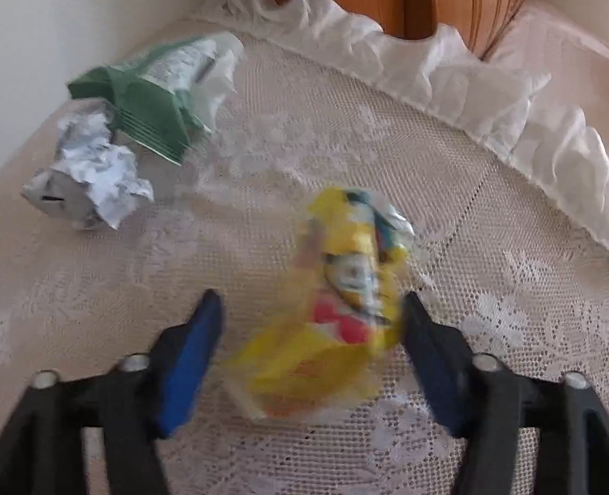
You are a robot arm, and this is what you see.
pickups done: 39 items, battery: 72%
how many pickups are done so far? 39 items have been picked up so far.
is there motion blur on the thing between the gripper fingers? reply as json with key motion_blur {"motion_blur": true}
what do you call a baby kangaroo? a joey
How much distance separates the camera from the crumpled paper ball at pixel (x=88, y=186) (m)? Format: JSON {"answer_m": 0.106}
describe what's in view A gripper is reaching around a yellow wrapper on a lacy, ruffle-edged cloth, with a crumpled silvery-white ball and a green-and-white wrapper lying further back.
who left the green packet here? can't tell from a photo
